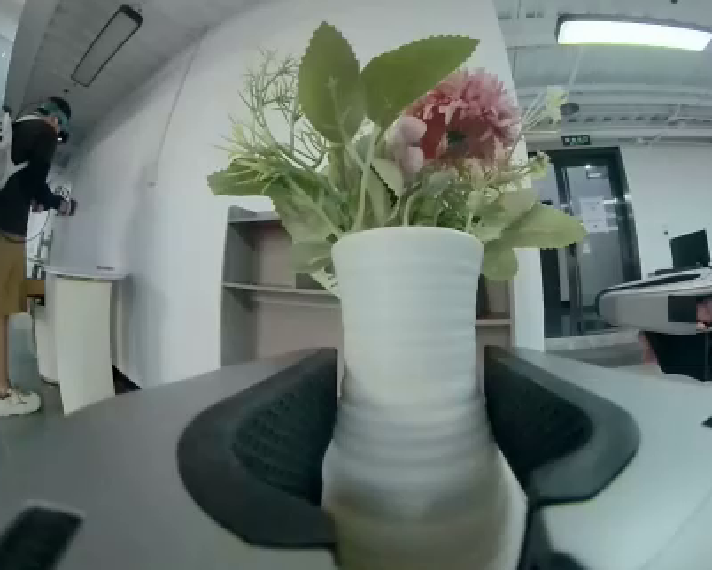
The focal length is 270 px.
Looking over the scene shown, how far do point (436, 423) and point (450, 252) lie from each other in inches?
1.98

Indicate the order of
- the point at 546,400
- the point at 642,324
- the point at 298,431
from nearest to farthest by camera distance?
the point at 546,400 < the point at 298,431 < the point at 642,324

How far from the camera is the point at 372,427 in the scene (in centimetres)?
7.9

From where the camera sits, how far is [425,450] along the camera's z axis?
0.073 metres

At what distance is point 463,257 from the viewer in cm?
7.3

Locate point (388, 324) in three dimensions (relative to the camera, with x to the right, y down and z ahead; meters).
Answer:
(0.009, 0.012, 0.078)

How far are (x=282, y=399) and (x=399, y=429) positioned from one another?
0.111 ft

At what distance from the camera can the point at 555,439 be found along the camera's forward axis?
5.1 cm

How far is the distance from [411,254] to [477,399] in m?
0.052

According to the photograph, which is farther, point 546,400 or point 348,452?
point 348,452

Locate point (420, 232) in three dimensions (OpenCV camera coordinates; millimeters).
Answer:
(17, -14, 70)

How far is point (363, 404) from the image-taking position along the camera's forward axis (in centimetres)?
8.2

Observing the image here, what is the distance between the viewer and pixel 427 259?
0.071m

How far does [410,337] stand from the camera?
76 mm

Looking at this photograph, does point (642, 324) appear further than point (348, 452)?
Yes

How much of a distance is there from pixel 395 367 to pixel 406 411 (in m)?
0.014

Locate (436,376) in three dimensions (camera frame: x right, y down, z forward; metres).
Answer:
(0.022, 0.027, 0.076)

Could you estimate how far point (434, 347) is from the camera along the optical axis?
76 millimetres

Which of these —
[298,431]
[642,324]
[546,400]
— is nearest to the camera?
[546,400]

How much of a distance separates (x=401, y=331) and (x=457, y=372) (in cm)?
2.2

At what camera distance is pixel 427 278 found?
0.239 ft
